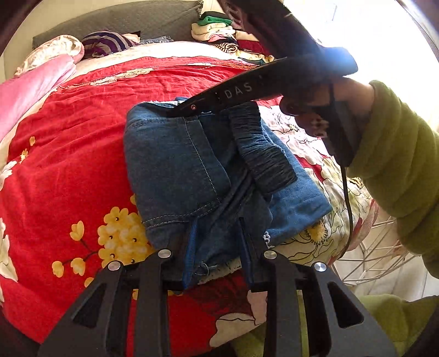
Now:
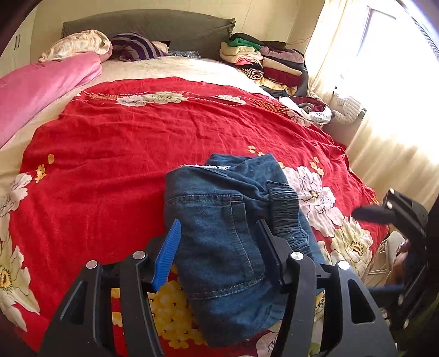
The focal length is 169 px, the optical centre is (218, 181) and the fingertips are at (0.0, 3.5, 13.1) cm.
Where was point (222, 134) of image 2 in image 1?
[189, 87]
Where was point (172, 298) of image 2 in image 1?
[131, 232]
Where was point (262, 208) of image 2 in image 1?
[222, 126]
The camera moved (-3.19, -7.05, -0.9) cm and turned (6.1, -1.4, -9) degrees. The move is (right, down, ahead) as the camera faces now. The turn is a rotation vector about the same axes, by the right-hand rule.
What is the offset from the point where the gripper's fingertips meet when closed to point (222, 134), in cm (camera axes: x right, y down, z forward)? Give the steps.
Match in image 1: (189, 87)
Lens distortion: too large to triangulate
Estimated depth ≈ 34.1 cm
Right of the camera ≈ 0.8 cm
Down from the camera ≈ -9.7 cm
Offset = (right, down, depth) - fingertips = (0.8, -9.7, 34.1) - (0.0, 3.5, 13.1) = (0.8, -13.2, 21.0) cm
Between the fingers? no
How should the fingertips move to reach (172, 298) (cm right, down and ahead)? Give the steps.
Match in image 1: (131, 232)
Lens distortion: too large to triangulate
Estimated depth ≈ 13.1 cm
Right of the camera ≈ -4.4 cm
Down from the camera ≈ 11.4 cm
Offset = (right, down, depth) - fingertips = (-4.4, 11.4, 13.1) - (0.0, 3.5, 13.1) = (-4.4, 7.9, 0.0) cm
Between the fingers? no
